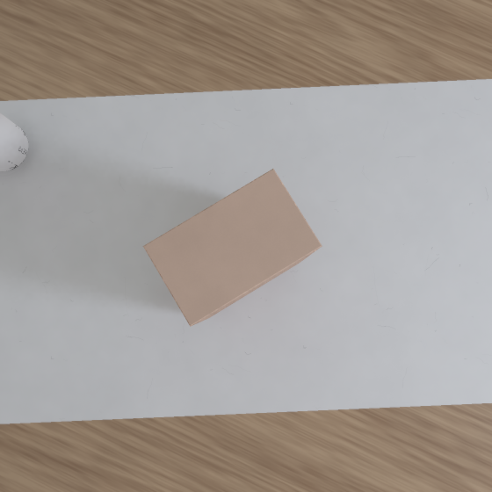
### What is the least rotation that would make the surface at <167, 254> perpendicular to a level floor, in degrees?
~90°

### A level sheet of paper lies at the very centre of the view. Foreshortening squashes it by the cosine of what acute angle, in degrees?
~6°

